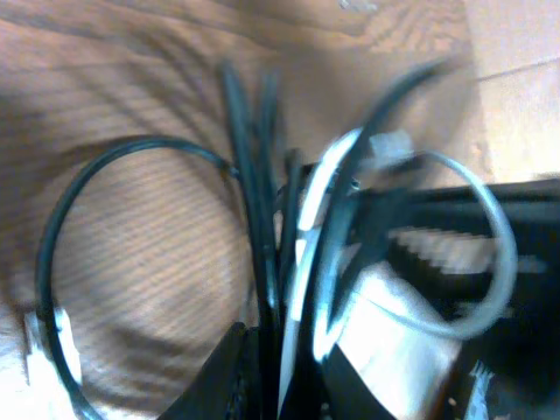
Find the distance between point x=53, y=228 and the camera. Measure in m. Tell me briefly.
The z-distance from the camera to point x=53, y=228 is 0.134 m.
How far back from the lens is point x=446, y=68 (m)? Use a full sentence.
From the viewpoint of this photo, point x=446, y=68 is 0.568 m away.
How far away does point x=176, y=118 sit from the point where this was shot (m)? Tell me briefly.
The camera's distance to point x=176, y=118 comes out to 0.180 m.
